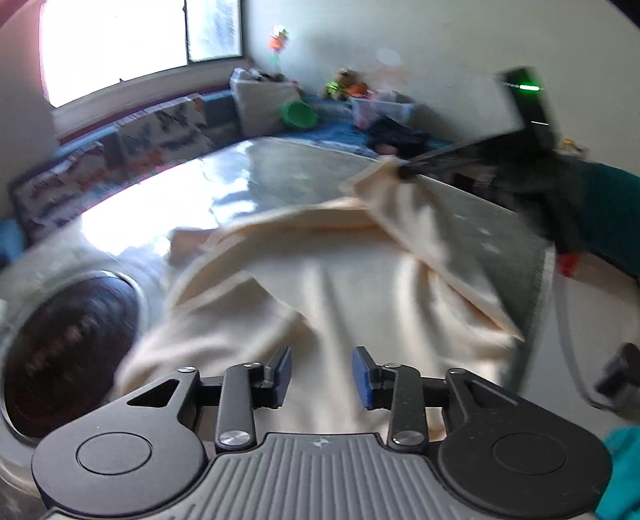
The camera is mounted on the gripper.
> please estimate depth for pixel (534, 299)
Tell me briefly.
I'd estimate 0.27 m.
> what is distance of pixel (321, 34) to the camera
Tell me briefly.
It's 1.90 m away.
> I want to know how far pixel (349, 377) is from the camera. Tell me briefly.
Approximately 0.21 m.
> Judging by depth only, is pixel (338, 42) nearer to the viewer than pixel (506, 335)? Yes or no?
No
